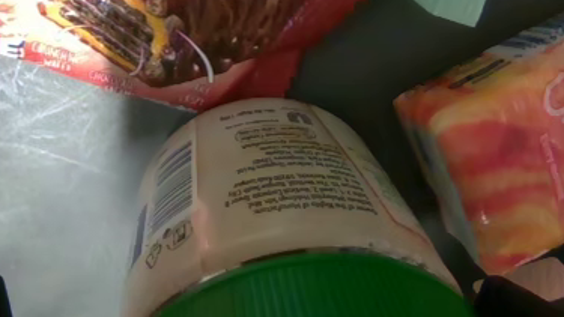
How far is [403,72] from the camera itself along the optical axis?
133mm

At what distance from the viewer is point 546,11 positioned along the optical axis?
13.2 centimetres

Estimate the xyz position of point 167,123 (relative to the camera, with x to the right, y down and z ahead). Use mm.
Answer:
(-31, -9, 129)

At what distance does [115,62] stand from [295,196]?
5.4 cm

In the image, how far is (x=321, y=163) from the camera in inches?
3.96

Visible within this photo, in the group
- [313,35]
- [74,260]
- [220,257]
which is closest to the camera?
[220,257]

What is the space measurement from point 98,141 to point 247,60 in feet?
0.153

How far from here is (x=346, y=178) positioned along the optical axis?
0.099 meters

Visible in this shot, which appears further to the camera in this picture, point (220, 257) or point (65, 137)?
point (65, 137)

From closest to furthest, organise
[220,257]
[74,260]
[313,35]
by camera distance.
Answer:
[220,257], [313,35], [74,260]

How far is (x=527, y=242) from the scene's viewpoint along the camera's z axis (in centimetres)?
13.2

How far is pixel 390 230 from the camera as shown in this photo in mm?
88

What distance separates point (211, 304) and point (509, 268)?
9.3 cm

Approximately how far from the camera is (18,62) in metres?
0.116

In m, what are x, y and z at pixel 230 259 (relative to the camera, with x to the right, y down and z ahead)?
(-0.008, 0.016, 0.078)

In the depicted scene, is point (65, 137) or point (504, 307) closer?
point (504, 307)

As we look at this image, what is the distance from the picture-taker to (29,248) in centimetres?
14.0

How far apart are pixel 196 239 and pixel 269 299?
2.0 cm

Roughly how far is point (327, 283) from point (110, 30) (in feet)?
0.233

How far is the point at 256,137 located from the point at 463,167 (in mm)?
52

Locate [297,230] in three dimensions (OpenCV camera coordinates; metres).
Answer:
(0.002, 0.012, 0.082)

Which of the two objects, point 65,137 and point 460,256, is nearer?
point 65,137

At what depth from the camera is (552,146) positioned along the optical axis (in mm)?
122
